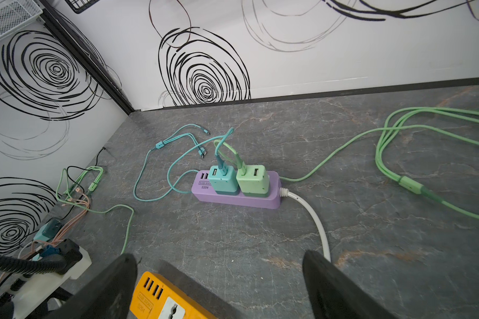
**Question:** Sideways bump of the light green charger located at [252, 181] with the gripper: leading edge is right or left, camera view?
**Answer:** right

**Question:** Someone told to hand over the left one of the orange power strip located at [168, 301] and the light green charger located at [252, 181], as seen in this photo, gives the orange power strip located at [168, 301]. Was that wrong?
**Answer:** no

